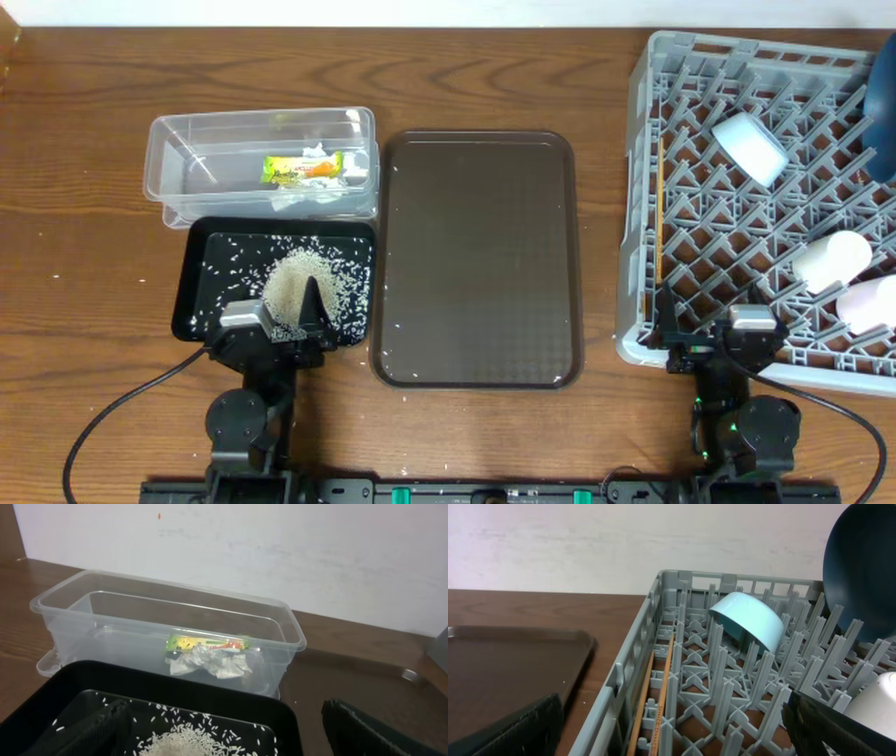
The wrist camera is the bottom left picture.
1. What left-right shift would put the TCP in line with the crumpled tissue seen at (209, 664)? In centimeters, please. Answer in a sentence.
The side offset from the fingertips to the crumpled tissue seen at (209, 664) works out to 2.0 cm to the left.
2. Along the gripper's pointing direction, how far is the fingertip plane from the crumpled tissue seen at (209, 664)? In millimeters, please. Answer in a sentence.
Along where the gripper points, the separation between its tips and the crumpled tissue seen at (209, 664) is 170 mm.
